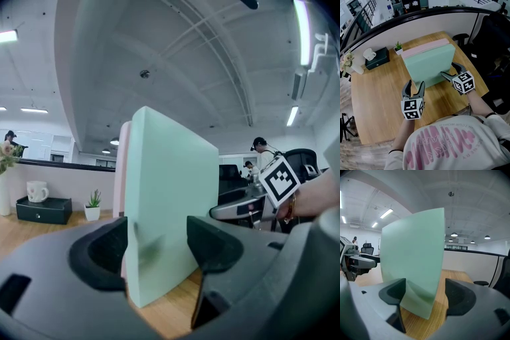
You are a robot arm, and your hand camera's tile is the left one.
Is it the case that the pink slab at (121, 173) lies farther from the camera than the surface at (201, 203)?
no

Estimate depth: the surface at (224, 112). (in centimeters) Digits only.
340.7

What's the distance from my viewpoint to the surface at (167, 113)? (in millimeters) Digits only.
3774

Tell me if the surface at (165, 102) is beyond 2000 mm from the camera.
yes

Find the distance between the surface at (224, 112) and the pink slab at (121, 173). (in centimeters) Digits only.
454.9

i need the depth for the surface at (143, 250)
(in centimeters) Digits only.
9.7

